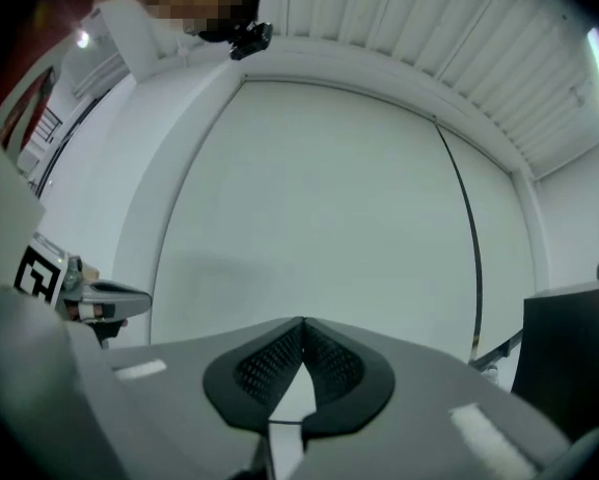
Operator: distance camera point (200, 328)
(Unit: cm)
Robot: 50.3 centimeters.
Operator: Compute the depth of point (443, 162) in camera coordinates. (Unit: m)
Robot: 0.829 meters.
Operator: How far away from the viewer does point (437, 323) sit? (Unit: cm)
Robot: 55.0 centimeters.
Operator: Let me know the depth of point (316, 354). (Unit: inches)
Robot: 3.5 inches.
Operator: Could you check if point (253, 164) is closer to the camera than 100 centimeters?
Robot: Yes.
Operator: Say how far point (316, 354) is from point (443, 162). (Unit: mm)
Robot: 1433 millimeters.
